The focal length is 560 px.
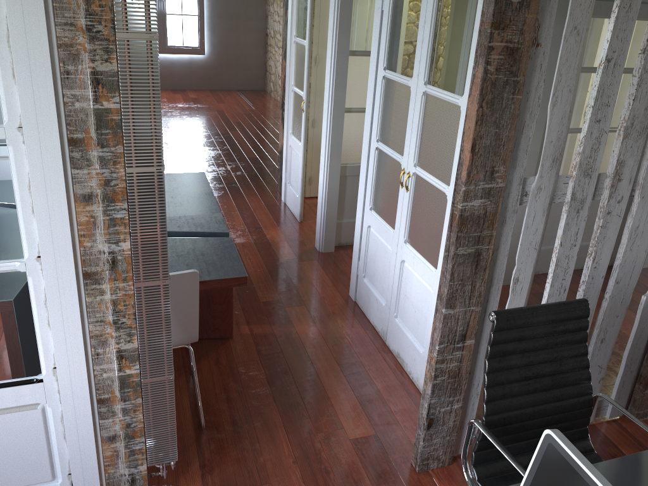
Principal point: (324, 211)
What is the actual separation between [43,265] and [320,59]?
398 cm

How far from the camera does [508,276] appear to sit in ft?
14.1

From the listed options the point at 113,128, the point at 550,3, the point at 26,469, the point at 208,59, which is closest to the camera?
the point at 113,128

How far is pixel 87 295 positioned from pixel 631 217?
87.8 inches

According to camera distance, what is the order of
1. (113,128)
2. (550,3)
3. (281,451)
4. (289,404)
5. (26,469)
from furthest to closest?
(289,404) > (281,451) > (26,469) > (550,3) > (113,128)

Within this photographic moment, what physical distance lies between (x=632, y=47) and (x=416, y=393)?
3832 millimetres

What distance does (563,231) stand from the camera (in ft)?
7.72

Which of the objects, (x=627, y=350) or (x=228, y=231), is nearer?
(x=627, y=350)

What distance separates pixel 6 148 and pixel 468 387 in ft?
6.75

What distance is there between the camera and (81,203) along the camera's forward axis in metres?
1.73

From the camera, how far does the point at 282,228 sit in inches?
199

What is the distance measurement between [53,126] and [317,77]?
395 cm

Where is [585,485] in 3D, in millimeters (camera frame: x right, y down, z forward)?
(499, 523, 1071)

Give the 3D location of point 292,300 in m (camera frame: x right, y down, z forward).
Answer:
(-0.22, 0.62, 3.92)

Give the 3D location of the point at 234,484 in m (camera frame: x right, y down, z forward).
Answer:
(-0.39, 1.19, 2.45)

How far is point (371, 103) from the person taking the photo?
3.44 meters

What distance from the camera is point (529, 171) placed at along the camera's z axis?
3.98 m

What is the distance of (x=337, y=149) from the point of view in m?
4.34

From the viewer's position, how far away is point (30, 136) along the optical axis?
63.9 inches

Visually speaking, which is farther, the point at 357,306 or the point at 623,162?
the point at 357,306

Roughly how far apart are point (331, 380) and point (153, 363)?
4.55 ft

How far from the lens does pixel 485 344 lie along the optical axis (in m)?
2.45
